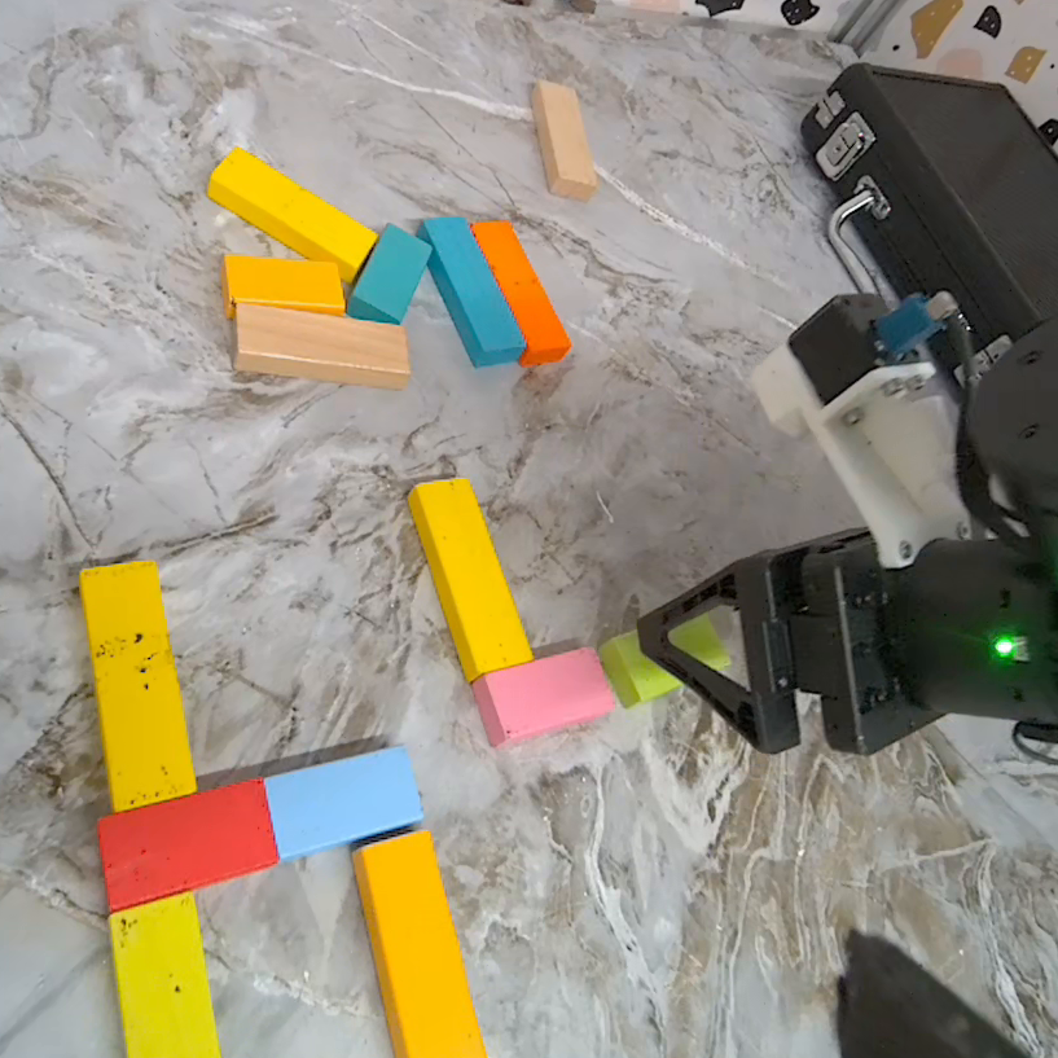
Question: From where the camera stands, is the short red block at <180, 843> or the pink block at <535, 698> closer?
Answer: That's the short red block.

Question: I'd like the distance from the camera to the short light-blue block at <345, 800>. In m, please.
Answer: I'd say 0.336 m.

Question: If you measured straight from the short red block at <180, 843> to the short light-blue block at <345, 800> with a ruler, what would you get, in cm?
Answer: About 6.3 cm, straight-line.

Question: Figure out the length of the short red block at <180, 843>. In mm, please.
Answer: Roughly 58 mm at its longest.

